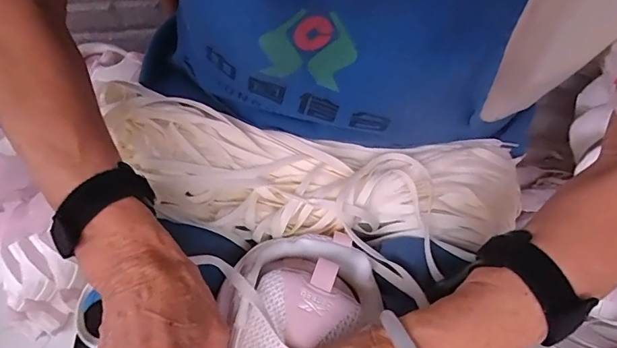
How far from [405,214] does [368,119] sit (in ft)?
0.296

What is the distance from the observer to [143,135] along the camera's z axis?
0.367m

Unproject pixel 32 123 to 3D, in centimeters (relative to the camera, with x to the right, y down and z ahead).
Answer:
(-16.8, -3.1, 27.0)

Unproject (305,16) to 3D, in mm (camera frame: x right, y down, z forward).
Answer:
(-2, -98, 276)

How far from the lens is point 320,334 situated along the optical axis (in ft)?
0.938

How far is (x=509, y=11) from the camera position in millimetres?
251

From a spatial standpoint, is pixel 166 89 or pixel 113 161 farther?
pixel 166 89

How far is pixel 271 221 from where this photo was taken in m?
0.362

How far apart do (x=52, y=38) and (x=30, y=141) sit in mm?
69

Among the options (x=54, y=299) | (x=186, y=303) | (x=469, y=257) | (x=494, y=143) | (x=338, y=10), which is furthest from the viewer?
(x=54, y=299)

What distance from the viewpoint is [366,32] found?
0.941 feet

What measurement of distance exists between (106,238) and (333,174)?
191mm

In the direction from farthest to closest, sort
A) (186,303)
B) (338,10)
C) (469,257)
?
(469,257) > (338,10) > (186,303)

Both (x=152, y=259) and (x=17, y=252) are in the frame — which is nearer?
(x=152, y=259)

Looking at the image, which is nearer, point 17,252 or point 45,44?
point 45,44

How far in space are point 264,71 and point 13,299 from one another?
1.852 ft

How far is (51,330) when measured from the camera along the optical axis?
2.281 ft

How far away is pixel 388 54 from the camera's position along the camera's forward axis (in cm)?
29.7

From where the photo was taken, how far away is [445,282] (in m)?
0.334

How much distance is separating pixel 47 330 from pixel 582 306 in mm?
730

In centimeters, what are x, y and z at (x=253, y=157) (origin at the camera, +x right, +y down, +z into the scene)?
(-4.6, -1.4, 37.3)

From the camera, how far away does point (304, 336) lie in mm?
284

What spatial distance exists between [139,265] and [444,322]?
0.172 m
